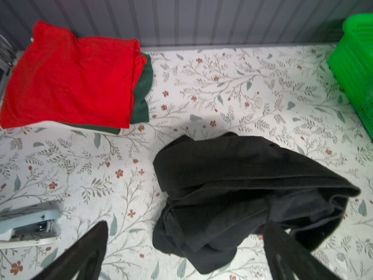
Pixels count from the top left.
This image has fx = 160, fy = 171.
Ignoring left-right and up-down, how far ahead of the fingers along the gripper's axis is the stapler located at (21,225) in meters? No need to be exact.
0.11
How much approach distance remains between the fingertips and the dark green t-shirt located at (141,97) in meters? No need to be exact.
0.32
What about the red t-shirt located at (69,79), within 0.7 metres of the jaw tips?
Yes
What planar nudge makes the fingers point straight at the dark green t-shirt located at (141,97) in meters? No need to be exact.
0.10 left, 0.01 up
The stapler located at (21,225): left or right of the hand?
left
